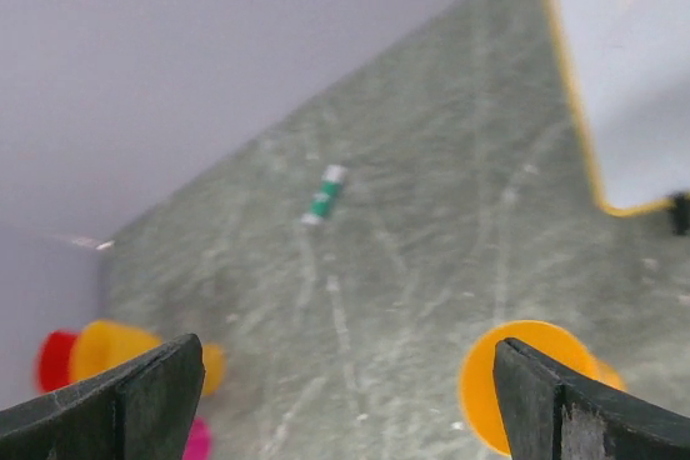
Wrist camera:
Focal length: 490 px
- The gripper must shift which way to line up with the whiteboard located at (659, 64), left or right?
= right
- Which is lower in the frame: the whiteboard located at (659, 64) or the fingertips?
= the fingertips
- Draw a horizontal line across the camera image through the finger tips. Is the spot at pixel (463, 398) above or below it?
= below
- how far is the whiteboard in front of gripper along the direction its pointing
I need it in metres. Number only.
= 0.278
